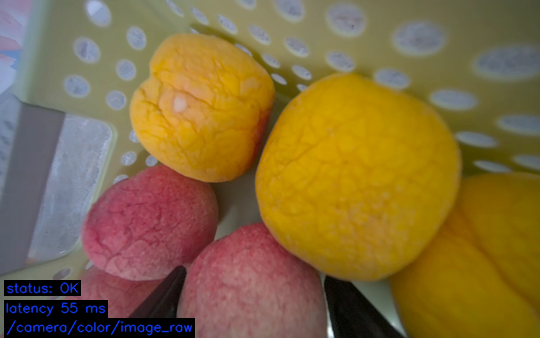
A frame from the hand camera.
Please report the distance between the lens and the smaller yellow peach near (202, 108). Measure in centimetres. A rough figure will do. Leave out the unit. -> 8
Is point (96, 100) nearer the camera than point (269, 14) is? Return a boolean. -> False
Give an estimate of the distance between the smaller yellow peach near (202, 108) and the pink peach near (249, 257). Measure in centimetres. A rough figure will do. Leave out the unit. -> 6
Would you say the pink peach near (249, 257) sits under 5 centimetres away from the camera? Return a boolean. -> False
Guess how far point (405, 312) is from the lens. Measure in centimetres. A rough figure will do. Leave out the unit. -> 6
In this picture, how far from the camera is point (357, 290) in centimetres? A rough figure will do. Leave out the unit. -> 7
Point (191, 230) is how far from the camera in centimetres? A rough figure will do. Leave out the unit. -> 10
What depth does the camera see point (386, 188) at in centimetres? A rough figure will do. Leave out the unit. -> 5
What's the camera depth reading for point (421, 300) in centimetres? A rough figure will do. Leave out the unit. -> 6
